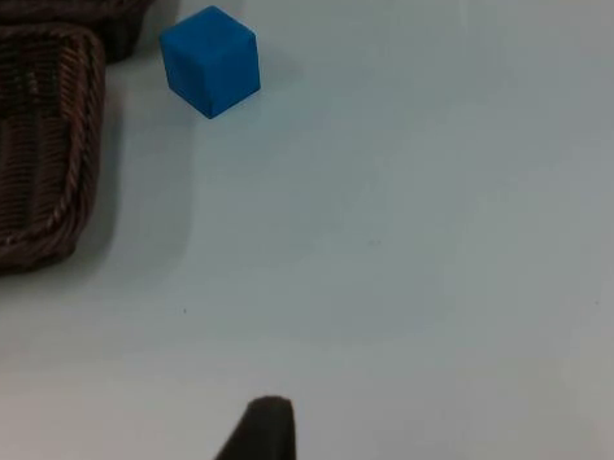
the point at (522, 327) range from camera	45.0 centimetres
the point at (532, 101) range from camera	57.4 centimetres
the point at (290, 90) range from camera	59.1 centimetres
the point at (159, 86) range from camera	59.8 centimetres
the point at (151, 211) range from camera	51.6 centimetres
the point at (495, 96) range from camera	57.9 centimetres
